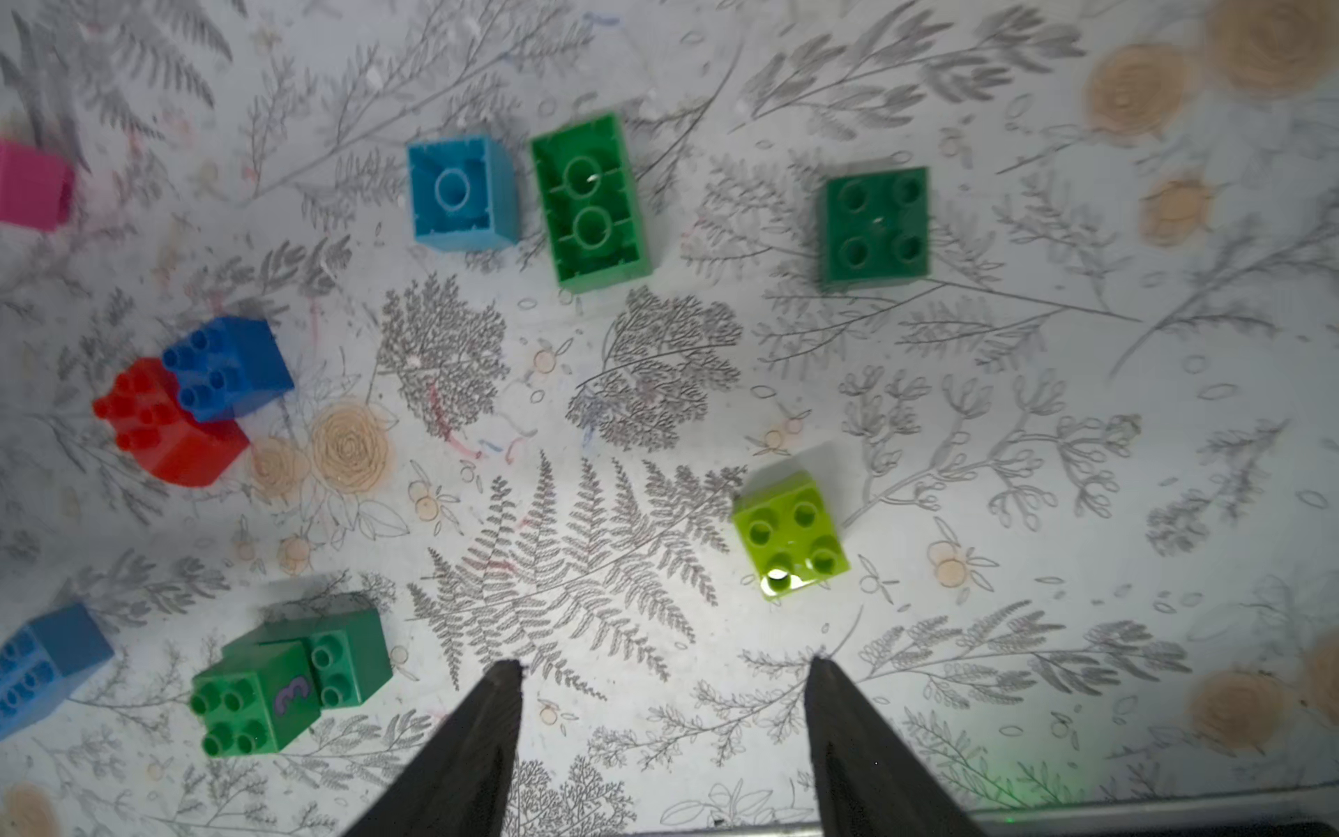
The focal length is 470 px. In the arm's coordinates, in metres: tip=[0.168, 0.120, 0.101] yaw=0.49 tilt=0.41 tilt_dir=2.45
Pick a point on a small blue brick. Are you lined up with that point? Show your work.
Small blue brick: pixel (462, 176)
Spot straight below the gripper: (703, 533)
Offset right in the picture ≈ -0.086 m
Offset up in the picture ≈ 0.124 m
Picture right, in the arm's axes = (cos(yaw), sin(yaw)) = (cos(0.49), sin(0.49)) = (0.882, 0.471)
Picture up, in the arm's axes = (-sin(yaw), cos(yaw)) = (-0.471, 0.882)
Move = offset right × picture right + offset up × picture up = -0.086 × (0.882, 0.471) + 0.124 × (-0.471, 0.882) = (-0.134, 0.069) m
Target = tip + move = (0.168, 0.120) + (-0.134, 0.069) = (0.034, 0.189) m
Length of the move = √((-0.134)² + 0.069²) = 0.151 m
Lined up (within 0.02 m)? 0.151 ≥ 0.02, so no
